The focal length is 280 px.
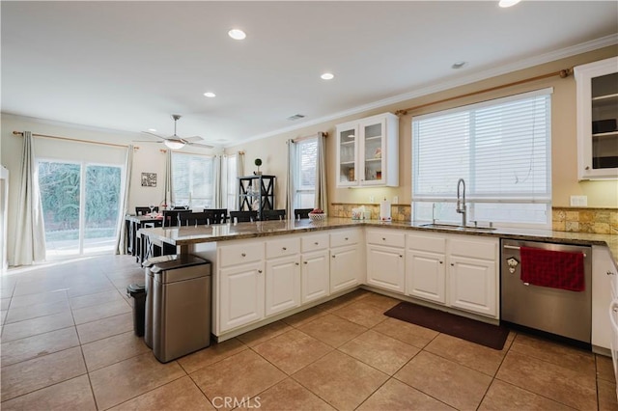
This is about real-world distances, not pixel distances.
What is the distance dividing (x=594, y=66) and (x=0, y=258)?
806 cm

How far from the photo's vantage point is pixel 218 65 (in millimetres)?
3193

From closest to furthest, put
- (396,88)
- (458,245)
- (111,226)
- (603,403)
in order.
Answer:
(603,403)
(458,245)
(396,88)
(111,226)

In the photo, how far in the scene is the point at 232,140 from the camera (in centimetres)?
721

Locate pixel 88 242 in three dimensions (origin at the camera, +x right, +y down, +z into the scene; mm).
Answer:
(-4737, 798, 6059)

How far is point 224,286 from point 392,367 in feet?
4.82

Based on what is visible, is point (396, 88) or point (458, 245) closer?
point (458, 245)

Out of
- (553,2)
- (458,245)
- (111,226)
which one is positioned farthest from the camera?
(111,226)

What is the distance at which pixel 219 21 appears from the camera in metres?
2.40

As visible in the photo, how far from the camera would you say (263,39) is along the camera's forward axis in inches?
105

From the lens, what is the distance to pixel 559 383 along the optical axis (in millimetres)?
1920

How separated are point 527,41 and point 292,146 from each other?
3.89m

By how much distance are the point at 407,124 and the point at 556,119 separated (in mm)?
1648

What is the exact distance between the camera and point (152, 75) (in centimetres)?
345

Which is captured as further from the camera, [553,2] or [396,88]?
[396,88]

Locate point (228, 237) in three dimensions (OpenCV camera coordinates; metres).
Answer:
(-0.68, 0.27, 2.37)

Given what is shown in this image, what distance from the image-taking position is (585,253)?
7.44 feet

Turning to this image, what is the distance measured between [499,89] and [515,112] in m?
0.32

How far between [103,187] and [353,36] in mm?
6192

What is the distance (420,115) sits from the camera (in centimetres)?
392

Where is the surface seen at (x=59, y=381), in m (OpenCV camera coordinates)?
(-1.71, 1.21, 1.94)

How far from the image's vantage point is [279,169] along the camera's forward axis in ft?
20.3
